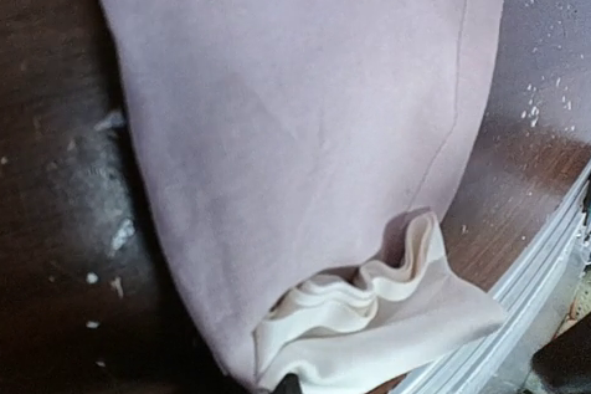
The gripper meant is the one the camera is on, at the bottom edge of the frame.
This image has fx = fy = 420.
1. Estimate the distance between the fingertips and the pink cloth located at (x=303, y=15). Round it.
9cm, roughly.
